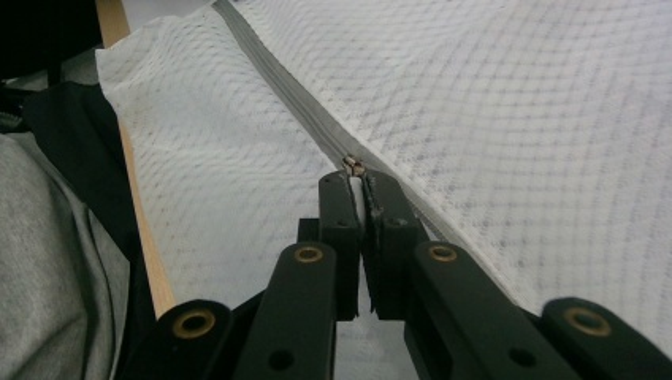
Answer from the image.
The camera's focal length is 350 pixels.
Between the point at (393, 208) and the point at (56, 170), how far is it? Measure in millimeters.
272 mm

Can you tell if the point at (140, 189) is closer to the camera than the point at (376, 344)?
no

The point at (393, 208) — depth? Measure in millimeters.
Close to 85 mm.

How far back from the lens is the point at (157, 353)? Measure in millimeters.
That's 52 mm.

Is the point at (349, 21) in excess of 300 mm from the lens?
no

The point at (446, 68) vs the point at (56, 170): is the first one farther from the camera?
no

